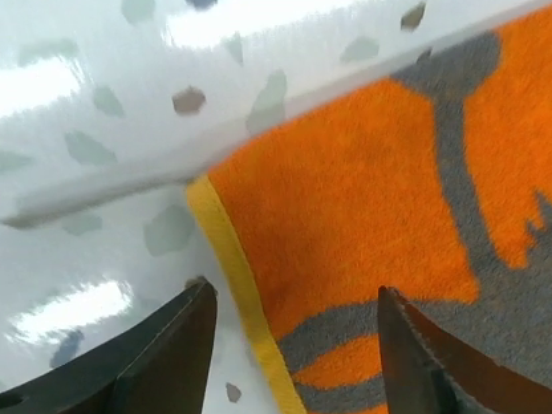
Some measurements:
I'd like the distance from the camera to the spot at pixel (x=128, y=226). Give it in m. 0.174 metres
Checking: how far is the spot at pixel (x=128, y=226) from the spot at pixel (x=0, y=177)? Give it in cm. 4.0 centimetres
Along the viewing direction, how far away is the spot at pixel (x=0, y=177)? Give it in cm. 16.5 centimetres
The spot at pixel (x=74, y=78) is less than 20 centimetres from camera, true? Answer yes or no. yes
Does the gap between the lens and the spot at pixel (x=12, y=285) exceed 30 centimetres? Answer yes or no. no
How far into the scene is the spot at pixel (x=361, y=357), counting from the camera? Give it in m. 0.192 metres
